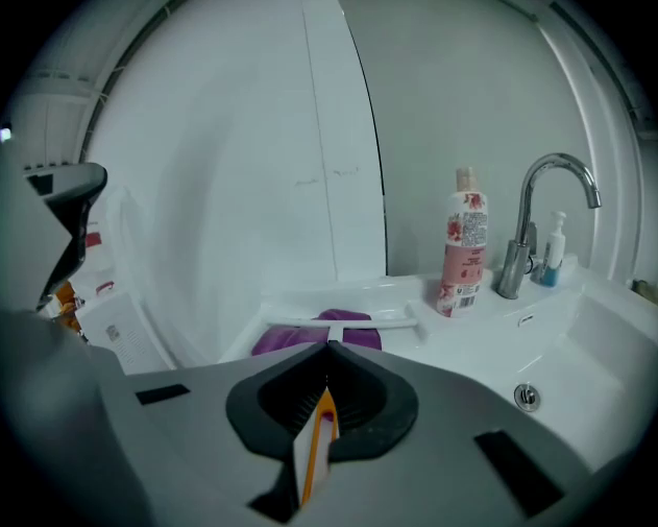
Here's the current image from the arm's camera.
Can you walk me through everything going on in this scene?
A gripper reaches toward a white sink with a curved chrome tap and a couple of bottles standing on its ledge. Something purple with a white bar across it rests at the left side of the sink. Behind it are plain white and pale grey panels, and some items are partly visible at the far left.

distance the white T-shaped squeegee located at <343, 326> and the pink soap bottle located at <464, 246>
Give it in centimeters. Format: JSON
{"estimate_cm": 19.7}

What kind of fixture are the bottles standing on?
a white sink

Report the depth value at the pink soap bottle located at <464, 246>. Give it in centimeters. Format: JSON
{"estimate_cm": 16.6}

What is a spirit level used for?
It is used to check whether a surface is perfectly horizontal or vertical.

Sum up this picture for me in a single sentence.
It is a wide-angle view from a gripper facing a white washbasin with a chrome tap, toiletry bottles and a purple item with a white bar.

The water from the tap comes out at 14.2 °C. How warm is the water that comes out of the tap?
14.2 °C

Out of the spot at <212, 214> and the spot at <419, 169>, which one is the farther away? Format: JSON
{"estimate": "spot at <419, 169>"}

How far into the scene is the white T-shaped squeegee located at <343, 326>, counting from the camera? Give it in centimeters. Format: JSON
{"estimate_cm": 21.7}

